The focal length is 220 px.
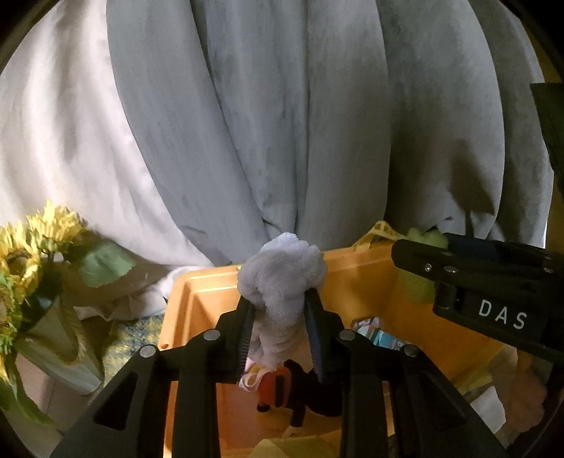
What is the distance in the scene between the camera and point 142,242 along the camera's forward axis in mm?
281

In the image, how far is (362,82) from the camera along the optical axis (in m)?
0.17

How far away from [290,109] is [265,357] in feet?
0.79

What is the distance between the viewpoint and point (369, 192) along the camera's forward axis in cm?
24.6

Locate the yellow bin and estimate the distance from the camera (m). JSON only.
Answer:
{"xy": [197, 299], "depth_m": 0.210}

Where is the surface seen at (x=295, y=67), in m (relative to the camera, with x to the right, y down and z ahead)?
(0.018, -0.194, 0.187)

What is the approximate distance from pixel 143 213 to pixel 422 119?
1.369 ft

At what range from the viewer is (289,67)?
18.8 centimetres

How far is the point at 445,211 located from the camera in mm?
290

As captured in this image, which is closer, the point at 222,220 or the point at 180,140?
the point at 180,140

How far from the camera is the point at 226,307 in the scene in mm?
228

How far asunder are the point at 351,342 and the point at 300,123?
227mm

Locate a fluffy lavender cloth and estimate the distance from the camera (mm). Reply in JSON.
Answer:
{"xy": [280, 278], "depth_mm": 105}

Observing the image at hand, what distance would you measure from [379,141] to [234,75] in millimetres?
173

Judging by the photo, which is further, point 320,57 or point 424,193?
point 424,193

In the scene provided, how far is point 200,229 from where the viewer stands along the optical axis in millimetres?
283

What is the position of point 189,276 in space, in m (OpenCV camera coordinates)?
(-0.095, 0.039, 0.213)

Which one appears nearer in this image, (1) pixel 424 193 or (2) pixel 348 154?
(2) pixel 348 154

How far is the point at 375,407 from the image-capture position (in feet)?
0.13
